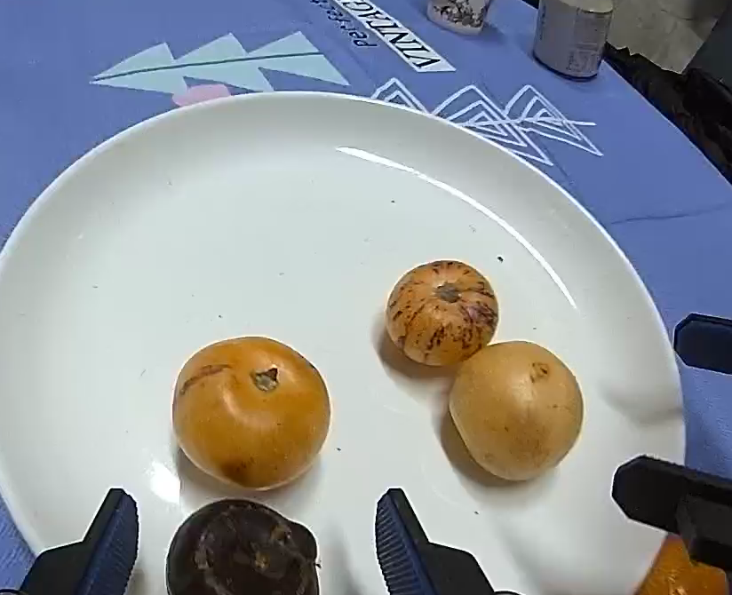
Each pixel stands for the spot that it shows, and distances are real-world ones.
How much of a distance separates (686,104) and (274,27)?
3.315 ft

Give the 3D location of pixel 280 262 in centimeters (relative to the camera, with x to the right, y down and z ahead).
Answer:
(-3.4, -1.4, 21.9)

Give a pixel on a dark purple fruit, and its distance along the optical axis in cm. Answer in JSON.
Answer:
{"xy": [243, 577], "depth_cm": 11.6}

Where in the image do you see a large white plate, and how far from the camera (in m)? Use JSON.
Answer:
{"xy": [257, 202], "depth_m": 0.237}

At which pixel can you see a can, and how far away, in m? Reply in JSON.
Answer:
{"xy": [572, 22], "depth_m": 0.400}

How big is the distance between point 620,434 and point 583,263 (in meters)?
0.082

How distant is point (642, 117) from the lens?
1.402 ft

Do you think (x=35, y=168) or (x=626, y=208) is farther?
(x=626, y=208)

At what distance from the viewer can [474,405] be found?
16.5cm

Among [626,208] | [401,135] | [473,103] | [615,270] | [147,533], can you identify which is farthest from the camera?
[473,103]

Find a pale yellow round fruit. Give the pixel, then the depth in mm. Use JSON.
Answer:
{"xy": [516, 408], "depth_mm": 158}

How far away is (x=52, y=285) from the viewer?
0.563ft

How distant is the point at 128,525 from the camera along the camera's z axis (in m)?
0.102

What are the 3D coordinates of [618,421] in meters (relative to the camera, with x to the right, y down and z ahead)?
(0.102, 0.045, 0.196)

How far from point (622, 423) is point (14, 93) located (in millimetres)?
384

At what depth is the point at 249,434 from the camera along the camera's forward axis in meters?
0.133

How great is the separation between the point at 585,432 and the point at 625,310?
5.8cm

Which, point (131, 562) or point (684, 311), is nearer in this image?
point (131, 562)

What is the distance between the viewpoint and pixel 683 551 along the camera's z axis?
14.2 centimetres

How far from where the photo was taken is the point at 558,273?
243mm

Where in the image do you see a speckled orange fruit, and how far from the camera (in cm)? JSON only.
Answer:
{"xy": [443, 311], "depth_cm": 18.1}

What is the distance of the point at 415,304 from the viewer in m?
0.183
